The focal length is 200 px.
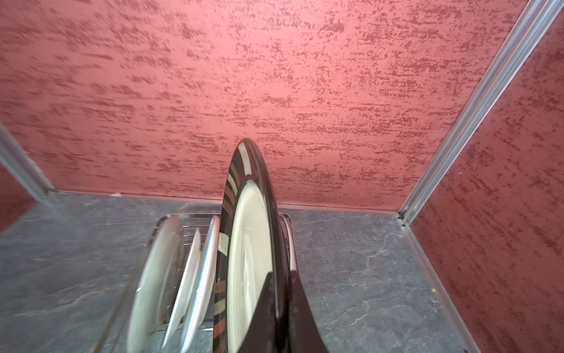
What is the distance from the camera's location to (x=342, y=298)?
45.5 centimetres

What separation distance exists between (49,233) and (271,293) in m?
0.757

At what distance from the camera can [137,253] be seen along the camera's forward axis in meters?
0.498

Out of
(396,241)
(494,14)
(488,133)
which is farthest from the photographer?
(396,241)

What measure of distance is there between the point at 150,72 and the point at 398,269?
740mm

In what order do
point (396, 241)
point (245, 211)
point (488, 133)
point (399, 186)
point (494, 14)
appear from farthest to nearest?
point (399, 186) → point (396, 241) → point (488, 133) → point (494, 14) → point (245, 211)

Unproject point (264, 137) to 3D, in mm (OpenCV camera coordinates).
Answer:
(-38, -84, 521)

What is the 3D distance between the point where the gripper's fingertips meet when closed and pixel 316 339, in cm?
3.8

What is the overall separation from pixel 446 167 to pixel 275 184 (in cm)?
47.7

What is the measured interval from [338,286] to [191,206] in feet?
1.534

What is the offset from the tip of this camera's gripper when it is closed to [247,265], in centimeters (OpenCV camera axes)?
(-2.8, 3.1, 9.0)

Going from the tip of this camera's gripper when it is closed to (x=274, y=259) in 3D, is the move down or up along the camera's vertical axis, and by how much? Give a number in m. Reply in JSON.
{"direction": "up", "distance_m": 0.018}

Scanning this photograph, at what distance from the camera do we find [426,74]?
430 mm

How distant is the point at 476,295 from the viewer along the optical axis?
1.481ft

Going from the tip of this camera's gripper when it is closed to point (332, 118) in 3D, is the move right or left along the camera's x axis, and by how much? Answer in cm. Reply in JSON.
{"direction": "right", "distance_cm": 13.5}

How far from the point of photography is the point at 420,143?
1.748 ft

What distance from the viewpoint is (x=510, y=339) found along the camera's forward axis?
38.4 centimetres

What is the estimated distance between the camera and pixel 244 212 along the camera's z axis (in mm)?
192

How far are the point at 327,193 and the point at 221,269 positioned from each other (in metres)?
0.464

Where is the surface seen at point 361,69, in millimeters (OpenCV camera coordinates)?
(177, -203, 423)

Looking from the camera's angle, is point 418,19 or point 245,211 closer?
point 245,211

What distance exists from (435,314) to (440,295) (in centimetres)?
5.2

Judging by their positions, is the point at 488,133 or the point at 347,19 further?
the point at 488,133

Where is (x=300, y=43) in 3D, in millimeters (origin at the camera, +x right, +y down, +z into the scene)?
(44, -238, 392)

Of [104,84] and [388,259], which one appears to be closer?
[104,84]

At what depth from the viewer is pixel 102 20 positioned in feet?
1.235

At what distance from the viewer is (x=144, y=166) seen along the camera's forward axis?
0.591 meters
